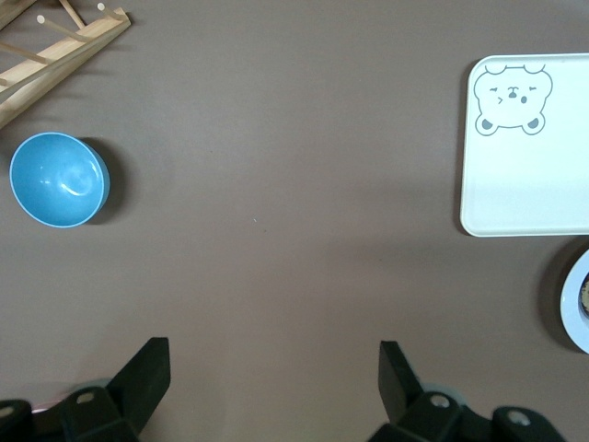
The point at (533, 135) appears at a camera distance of 0.534 meters.
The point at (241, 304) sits 0.587 meters from the camera.
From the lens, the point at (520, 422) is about 0.094 meters away.
